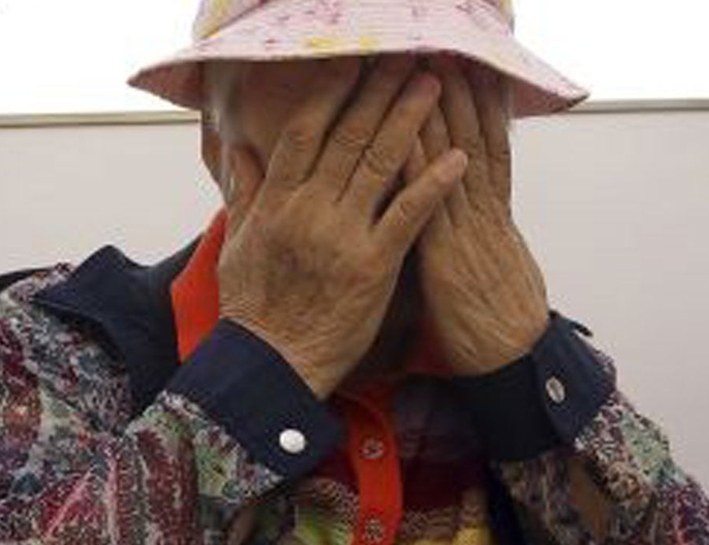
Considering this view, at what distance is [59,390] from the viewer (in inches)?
29.1

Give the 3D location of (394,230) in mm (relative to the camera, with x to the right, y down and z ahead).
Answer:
(22, -24, 729)

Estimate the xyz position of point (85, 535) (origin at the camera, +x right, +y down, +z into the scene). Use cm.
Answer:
(-14, 14, 65)

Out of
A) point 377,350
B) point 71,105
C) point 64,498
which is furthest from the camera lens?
point 71,105

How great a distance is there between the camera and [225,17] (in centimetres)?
75

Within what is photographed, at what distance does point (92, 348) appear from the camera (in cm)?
76

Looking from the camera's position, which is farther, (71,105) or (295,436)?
(71,105)

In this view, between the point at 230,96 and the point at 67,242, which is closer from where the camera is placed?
the point at 230,96

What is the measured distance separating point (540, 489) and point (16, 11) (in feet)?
2.84

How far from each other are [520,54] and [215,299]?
0.77 feet

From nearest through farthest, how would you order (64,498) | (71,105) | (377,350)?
(64,498), (377,350), (71,105)

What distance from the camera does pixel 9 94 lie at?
4.33 ft

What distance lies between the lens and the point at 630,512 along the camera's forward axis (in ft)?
2.45

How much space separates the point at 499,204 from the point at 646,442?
164 millimetres

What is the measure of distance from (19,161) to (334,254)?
0.72 metres

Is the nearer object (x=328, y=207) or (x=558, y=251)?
(x=328, y=207)

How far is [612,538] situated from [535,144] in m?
0.76

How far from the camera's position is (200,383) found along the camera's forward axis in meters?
0.69

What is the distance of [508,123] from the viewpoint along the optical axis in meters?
0.79

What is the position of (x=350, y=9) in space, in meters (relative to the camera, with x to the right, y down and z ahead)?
(0.00, -0.15, 0.71)

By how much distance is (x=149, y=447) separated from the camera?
26.7 inches

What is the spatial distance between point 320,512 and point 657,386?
0.78m

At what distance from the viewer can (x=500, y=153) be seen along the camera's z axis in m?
0.77
